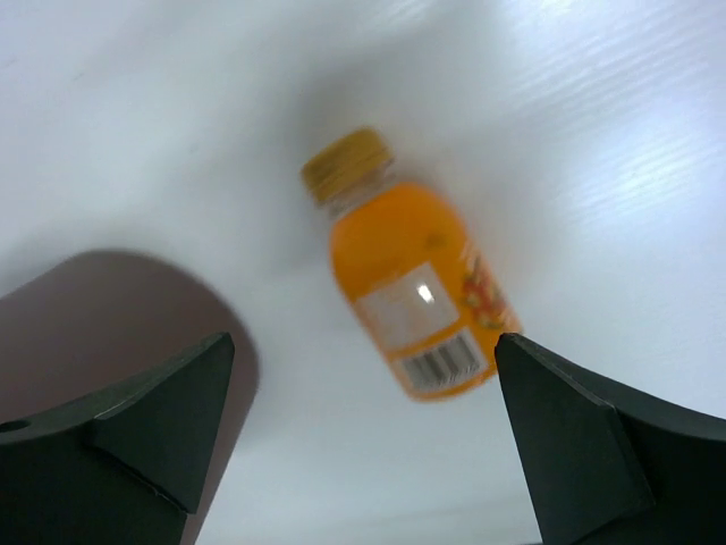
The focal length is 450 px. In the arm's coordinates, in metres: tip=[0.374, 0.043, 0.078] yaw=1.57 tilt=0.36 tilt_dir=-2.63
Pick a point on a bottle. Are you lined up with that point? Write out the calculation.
Bottle: pixel (414, 278)
Going straight down, the gripper lands at: (379, 288)
Offset right in the picture: about 0.014 m
Offset up in the picture: about 0.006 m
Picture right, in the arm's axes = (cos(yaw), sin(yaw)) = (cos(1.57), sin(1.57)) = (0.001, 1.000)
Picture up, in the arm's axes = (-sin(yaw), cos(yaw)) = (-1.000, 0.001)
Move = offset right * picture right + offset up * picture up = 0.014 * (0.001, 1.000) + 0.006 * (-1.000, 0.001) = (-0.006, 0.014) m
Goal = tip + move = (0.374, 0.043) + (-0.006, 0.014) = (0.368, 0.057) m
Length of the move = sqrt((-0.006)^2 + 0.014^2) = 0.015 m
Lined up (within 0.02 m)? 0.015 < 0.02, so yes
